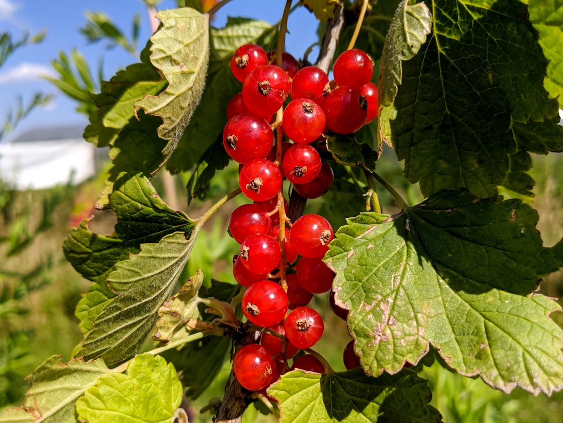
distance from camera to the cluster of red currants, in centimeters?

About 12.0 cm

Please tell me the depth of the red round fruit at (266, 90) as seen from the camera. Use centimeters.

About 12.1 cm

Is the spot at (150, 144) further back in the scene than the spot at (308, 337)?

Yes

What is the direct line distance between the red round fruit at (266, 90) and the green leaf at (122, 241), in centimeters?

About 4.3 cm

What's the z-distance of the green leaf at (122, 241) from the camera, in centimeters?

About 13.2 cm

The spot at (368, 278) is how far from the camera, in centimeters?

About 11.4 cm

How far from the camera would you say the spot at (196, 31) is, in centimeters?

About 12.9 cm

